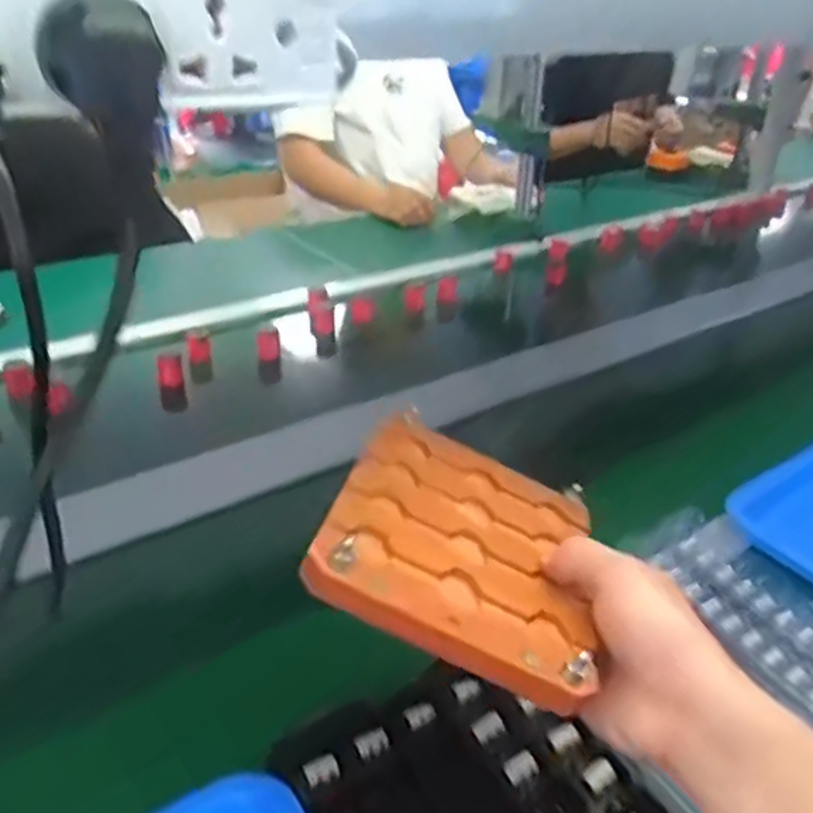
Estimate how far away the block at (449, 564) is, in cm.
44.3
